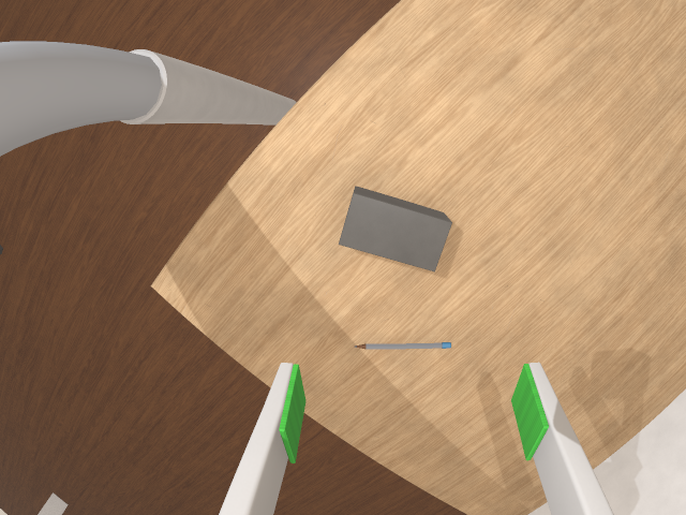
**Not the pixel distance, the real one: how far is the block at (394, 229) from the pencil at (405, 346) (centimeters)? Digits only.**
16.7

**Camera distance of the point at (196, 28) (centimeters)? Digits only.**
116.9

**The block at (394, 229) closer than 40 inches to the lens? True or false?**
True

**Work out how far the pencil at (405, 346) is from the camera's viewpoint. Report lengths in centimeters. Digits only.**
48.9

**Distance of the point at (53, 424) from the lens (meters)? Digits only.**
1.819

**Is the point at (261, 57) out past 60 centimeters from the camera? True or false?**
True

